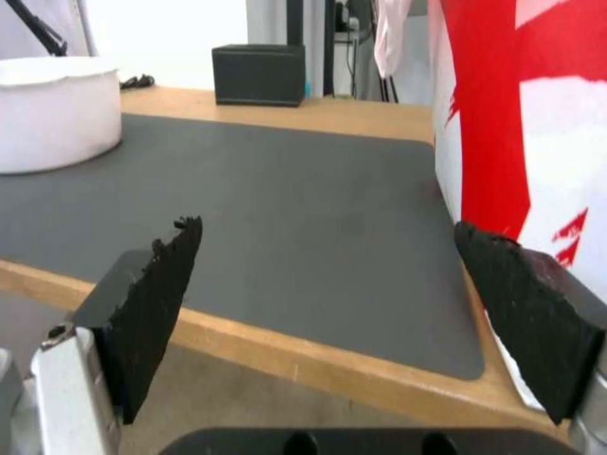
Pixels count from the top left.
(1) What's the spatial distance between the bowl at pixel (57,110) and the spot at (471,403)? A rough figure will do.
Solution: Roughly 53 centimetres.
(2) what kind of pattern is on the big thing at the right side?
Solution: it has bold red shapes on a white background.
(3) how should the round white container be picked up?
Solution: grip the rim and keep it level
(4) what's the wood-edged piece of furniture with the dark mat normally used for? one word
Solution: working
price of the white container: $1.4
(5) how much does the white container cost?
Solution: the white container costs $1.4.
